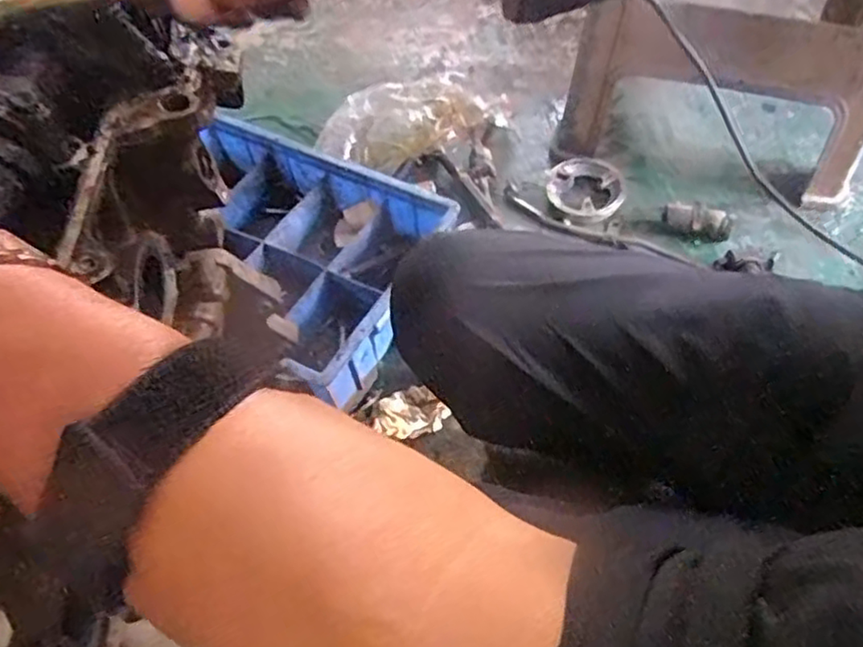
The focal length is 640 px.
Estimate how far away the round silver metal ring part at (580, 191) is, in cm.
97.9
